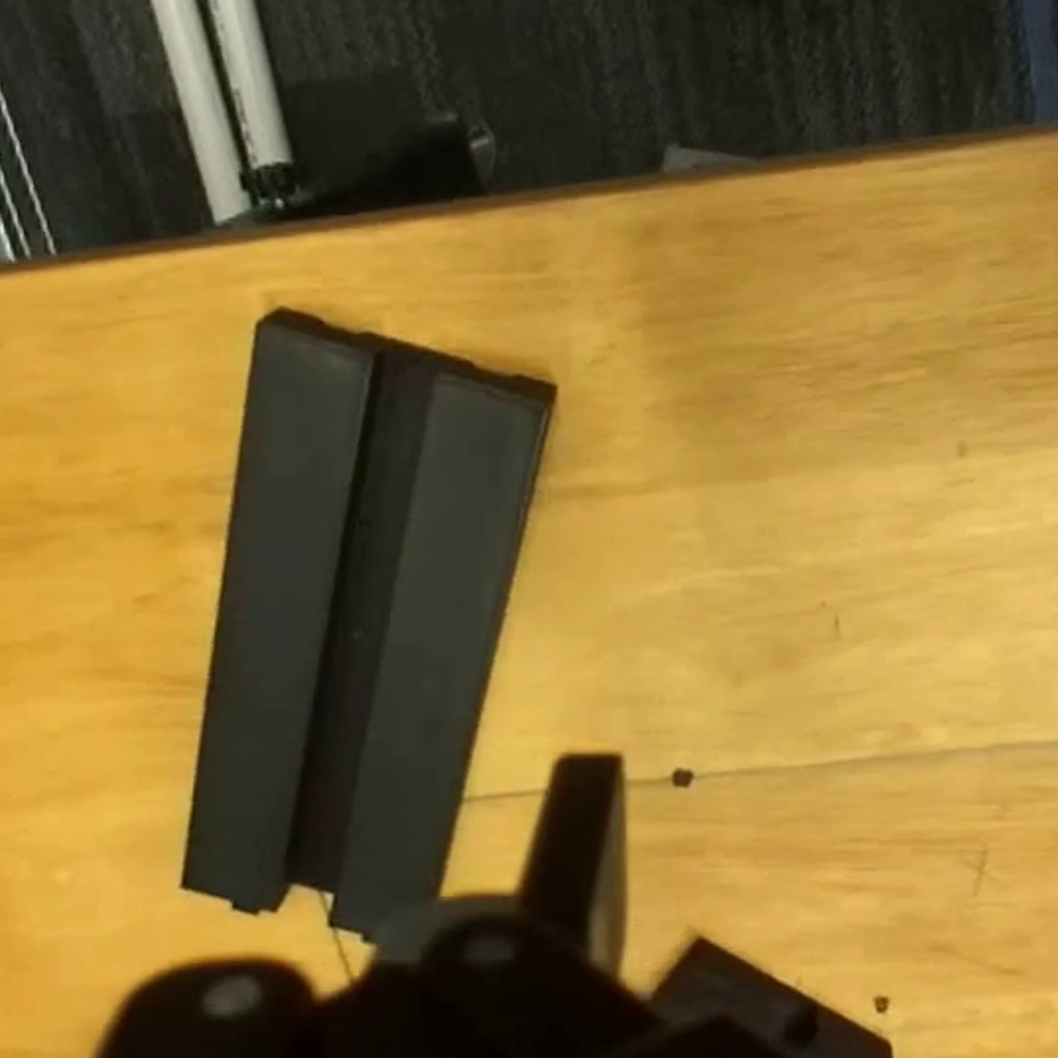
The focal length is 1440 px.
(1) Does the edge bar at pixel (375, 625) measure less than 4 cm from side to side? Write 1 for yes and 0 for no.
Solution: 0
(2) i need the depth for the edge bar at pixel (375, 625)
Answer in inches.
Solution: Somewhere near 13 in.
